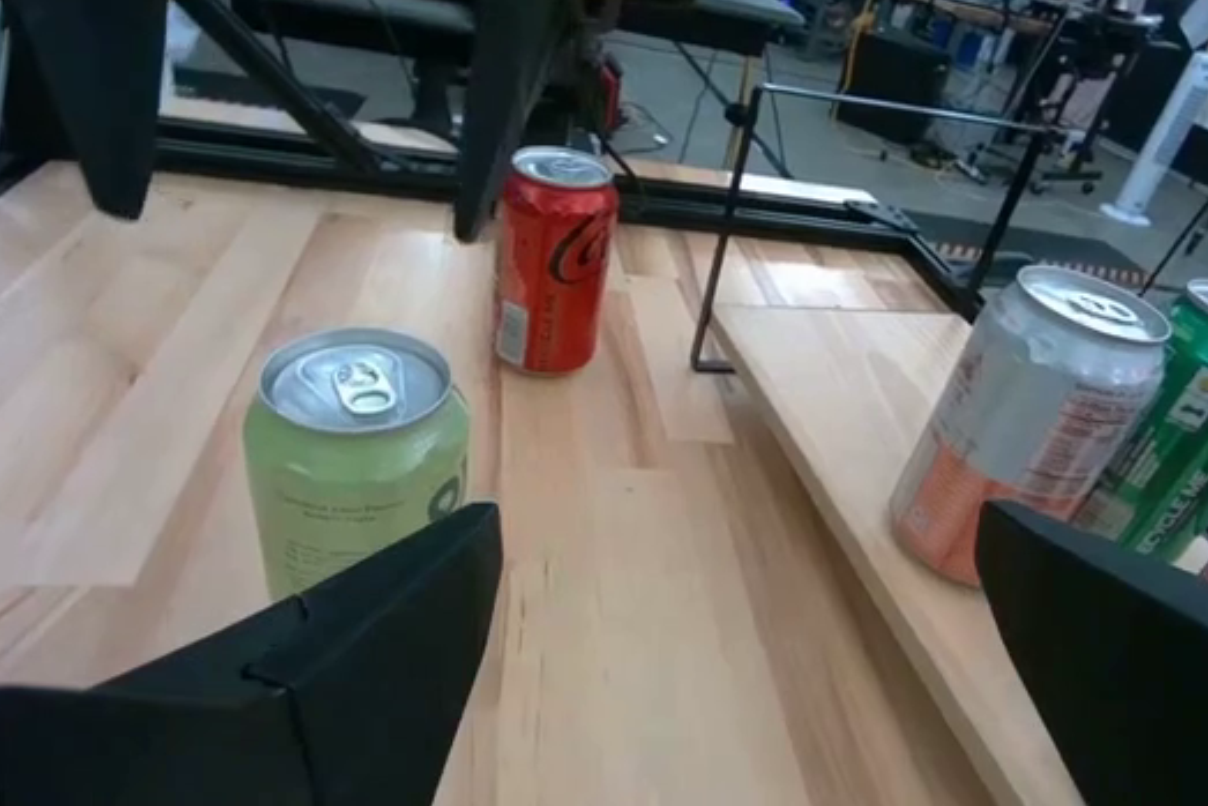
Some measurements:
Question: What's the real length of the red can seen at x=555, y=255, longest dimension? Report lengths in inches. Digits only.
Answer: 5.2

Question: Checking: how far is the shelf seen at x=871, y=479 from my camera right now? Report lengths in inches. Digits only.
Answer: 14.2

Question: Ignore everything else; how wide is the red can seen at x=555, y=255? Report lengths in inches. Digits only.
Answer: 2.4

Question: distance from camera to the red can seen at x=555, y=255? Report lengths in inches. Digits only.
Answer: 15.9

